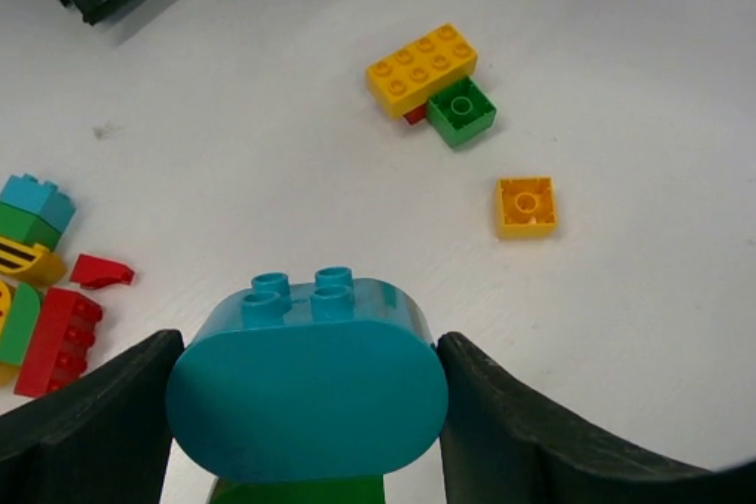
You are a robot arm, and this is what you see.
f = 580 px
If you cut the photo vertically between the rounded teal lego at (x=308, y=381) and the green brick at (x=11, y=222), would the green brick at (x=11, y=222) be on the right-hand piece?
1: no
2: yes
1
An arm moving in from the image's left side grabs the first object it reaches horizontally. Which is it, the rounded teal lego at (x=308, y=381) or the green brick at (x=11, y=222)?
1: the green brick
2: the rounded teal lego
1
